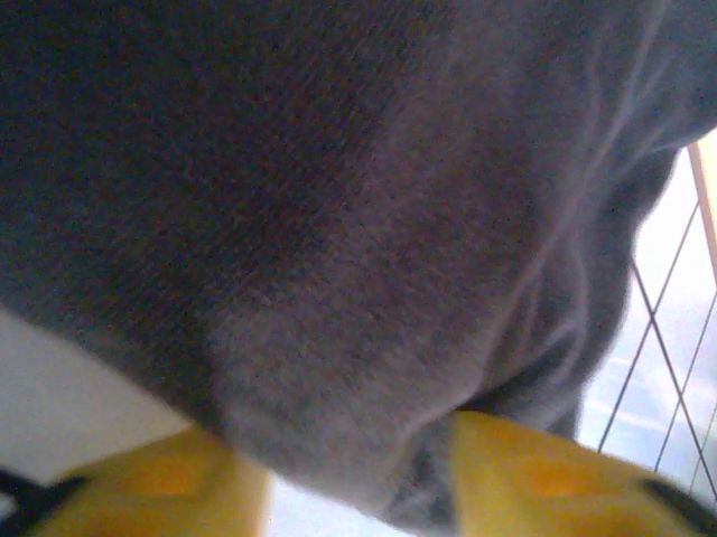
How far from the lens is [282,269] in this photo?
0.213 ft

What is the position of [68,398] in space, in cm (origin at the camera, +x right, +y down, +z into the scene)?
(-5.2, 2.3, 8.0)

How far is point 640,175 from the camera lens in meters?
0.135

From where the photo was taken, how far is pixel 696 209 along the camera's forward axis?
294mm

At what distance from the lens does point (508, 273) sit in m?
0.079

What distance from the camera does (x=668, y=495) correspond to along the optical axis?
6.0 centimetres

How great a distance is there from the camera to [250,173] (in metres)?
0.064

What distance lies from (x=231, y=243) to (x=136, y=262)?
14 mm

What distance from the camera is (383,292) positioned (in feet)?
0.230

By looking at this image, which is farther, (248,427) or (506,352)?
(506,352)

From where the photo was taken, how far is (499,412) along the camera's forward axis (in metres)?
0.097

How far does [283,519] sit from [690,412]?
355 mm

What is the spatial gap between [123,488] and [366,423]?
0.123 feet

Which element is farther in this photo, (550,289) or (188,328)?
(550,289)

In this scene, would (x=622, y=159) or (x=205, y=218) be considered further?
(x=622, y=159)

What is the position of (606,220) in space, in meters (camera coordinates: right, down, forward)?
(0.072, -0.014, 0.126)

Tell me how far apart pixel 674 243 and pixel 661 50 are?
0.661 ft
